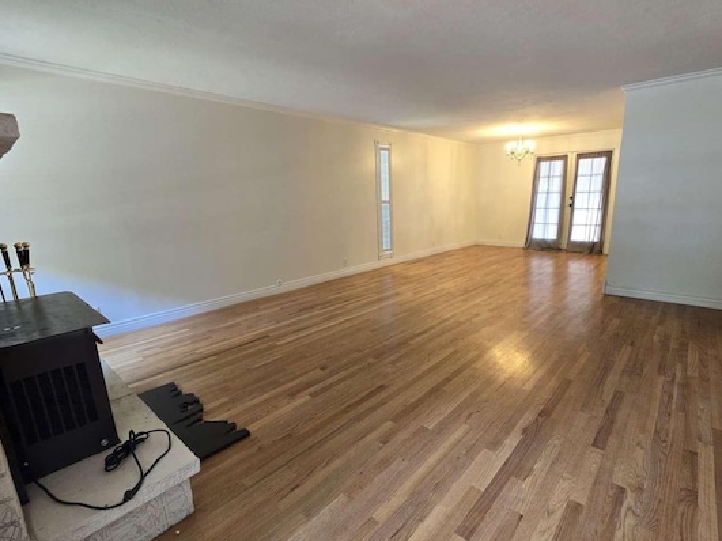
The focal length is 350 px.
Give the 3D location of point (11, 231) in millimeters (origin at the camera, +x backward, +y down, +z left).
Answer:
(-3196, -309, 2886)

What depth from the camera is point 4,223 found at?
317 centimetres

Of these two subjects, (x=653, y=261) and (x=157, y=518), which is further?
(x=653, y=261)

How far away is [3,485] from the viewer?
110cm

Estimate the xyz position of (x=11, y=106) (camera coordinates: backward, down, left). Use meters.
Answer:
(-3.11, -1.30, 2.77)

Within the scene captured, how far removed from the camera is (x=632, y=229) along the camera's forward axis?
404 cm

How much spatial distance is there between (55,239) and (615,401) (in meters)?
4.61

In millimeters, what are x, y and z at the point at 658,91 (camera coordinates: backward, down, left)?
(-3688, -1923, -3226)

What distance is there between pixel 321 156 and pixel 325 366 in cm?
349

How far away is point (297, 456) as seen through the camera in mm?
1822

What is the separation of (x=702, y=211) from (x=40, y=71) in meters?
6.41

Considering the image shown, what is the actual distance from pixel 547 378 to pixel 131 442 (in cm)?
244

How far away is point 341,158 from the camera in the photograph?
18.4ft

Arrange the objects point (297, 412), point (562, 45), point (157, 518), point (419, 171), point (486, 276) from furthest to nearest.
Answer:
point (419, 171) > point (486, 276) > point (562, 45) > point (297, 412) > point (157, 518)

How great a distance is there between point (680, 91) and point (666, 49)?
1.09m

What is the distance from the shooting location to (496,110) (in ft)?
16.0

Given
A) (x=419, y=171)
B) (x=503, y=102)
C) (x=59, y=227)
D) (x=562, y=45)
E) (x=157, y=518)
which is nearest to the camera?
(x=157, y=518)

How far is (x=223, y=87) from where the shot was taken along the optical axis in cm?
387

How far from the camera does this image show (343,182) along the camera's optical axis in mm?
5672

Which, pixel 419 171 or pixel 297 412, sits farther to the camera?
pixel 419 171

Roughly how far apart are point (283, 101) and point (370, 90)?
1121mm

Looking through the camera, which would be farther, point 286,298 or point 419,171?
point 419,171

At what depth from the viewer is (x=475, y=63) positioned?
3124mm
